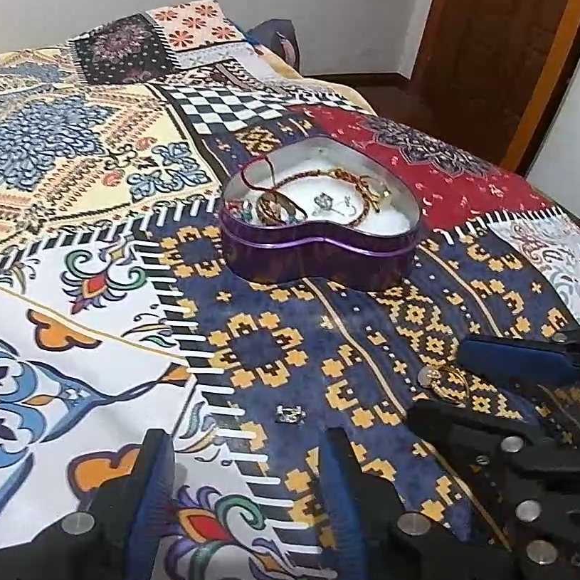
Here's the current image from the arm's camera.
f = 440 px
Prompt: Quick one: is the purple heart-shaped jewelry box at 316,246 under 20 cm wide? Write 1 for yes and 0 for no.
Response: 1

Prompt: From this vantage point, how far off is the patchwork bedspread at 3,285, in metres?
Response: 0.20

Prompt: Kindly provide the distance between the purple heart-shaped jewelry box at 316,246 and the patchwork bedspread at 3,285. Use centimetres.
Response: 16

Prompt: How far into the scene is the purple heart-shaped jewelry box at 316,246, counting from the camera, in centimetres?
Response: 20

